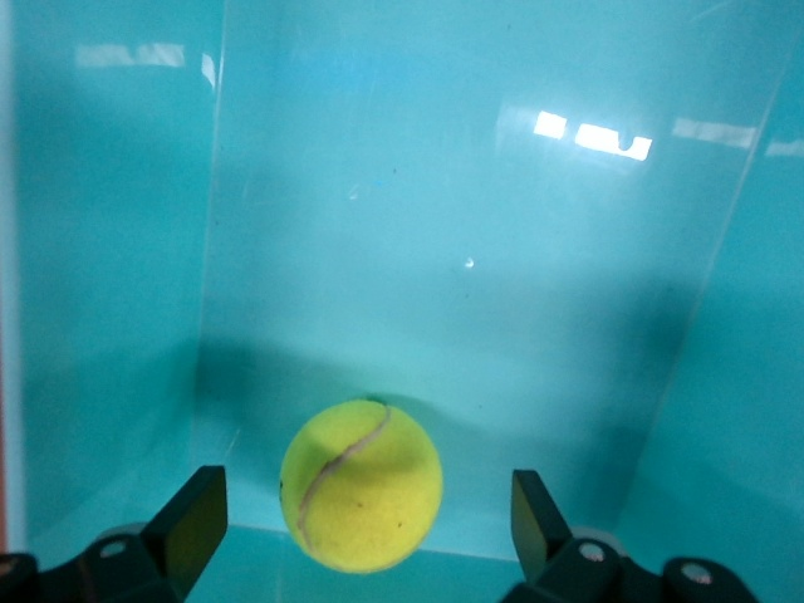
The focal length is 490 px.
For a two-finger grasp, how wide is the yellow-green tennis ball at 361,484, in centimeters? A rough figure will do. 6 centimeters
